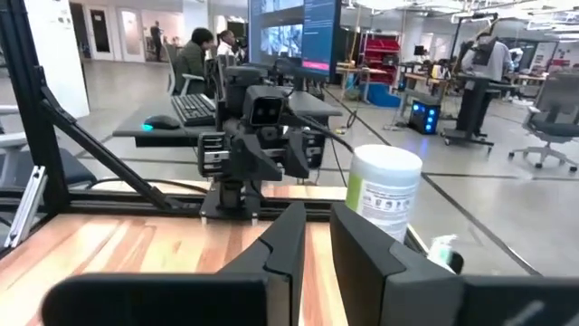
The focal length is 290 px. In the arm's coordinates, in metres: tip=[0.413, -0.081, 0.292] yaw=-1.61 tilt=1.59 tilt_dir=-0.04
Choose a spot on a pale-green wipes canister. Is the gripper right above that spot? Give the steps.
Pale-green wipes canister: pixel (386, 167)
Where the gripper would land: below the image
Error right in the image: about 0.135 m
Error up in the image: about 0.303 m
Image right, in the arm's axes = (cos(yaw), sin(yaw)) = (cos(-1.61), sin(-1.61)) = (-0.039, -0.999)
Image up, in the arm's axes = (-sin(yaw), cos(yaw)) = (0.999, -0.039)
Move = error right * image right + error up * image up = 0.135 * (-0.039, -0.999) + 0.303 * (0.999, -0.039) = (0.297, -0.147) m
New position = tip + move = (0.413, -0.081) + (0.297, -0.147) = (0.710, -0.228) m
Length of the move = sqrt(0.297^2 + (-0.147)^2) = 0.331 m
Lined up (within 0.02 m)? 0.331 >= 0.02, so no
